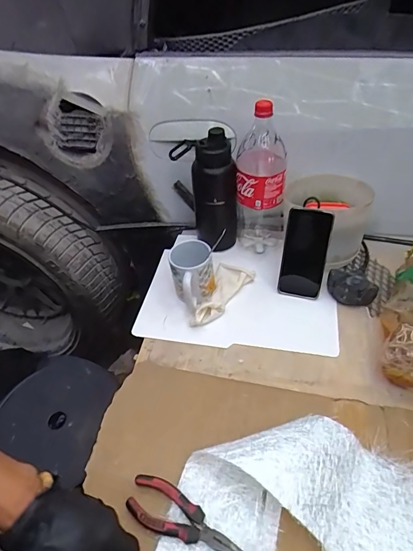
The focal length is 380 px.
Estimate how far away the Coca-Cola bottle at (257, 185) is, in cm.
75.3
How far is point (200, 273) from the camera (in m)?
0.681
